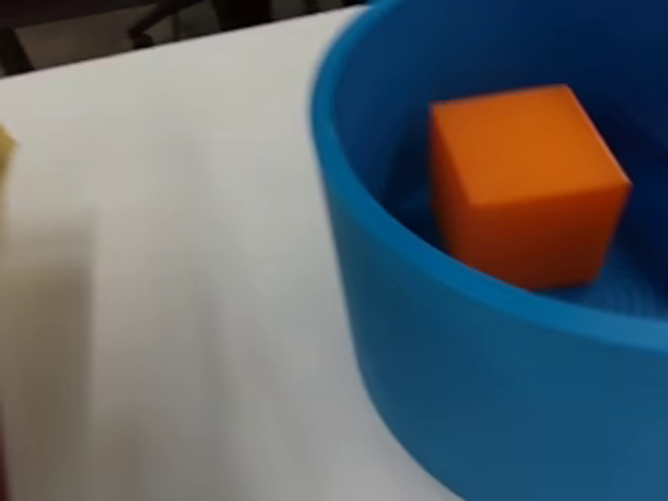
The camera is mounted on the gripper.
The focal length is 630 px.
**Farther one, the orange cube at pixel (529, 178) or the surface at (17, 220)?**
surface at (17, 220)

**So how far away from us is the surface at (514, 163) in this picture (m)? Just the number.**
0.215

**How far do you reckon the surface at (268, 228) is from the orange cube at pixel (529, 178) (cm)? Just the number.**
12.6

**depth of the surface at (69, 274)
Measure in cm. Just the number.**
28.4

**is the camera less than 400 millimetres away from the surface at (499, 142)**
Yes.

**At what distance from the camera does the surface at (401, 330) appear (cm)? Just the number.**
16.5

